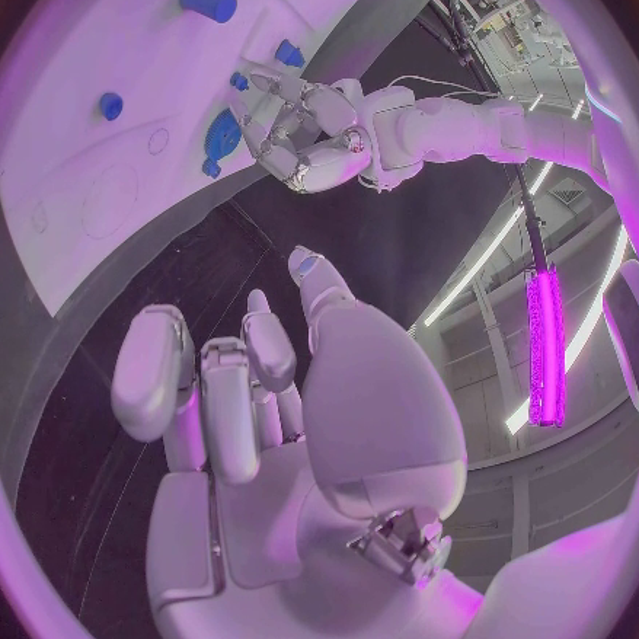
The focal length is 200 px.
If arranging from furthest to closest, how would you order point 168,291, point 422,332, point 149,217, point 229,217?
point 422,332, point 229,217, point 168,291, point 149,217

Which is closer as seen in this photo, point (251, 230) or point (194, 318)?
point (194, 318)

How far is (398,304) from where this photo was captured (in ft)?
3.693

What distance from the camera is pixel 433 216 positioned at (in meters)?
0.813

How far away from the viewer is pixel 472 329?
7.894 ft

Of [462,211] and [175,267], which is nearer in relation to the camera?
[175,267]

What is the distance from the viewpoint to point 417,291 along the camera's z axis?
3.519 ft

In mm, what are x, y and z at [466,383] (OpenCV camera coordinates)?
(1947, 670, 2127)

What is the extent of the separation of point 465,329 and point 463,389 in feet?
2.582

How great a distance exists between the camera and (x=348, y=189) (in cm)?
76.4

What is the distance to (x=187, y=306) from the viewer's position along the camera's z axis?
58.8 cm

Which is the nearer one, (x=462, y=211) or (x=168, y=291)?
(x=168, y=291)

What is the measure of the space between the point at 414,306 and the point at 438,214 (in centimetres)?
47.4

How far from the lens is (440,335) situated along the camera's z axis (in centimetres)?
268.8

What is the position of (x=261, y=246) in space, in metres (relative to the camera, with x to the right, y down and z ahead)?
(-0.271, -0.273, 0.872)

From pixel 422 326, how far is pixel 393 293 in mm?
1541

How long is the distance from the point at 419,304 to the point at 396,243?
396 millimetres

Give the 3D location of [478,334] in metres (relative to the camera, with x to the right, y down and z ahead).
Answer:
(2.282, 0.158, 2.292)

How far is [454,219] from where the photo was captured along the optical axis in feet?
2.664

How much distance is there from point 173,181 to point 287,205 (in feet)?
2.221

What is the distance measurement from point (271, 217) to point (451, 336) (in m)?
2.959

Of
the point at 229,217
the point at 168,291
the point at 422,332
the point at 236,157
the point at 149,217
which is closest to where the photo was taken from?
the point at 149,217

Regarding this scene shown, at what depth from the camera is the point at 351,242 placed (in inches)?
35.78
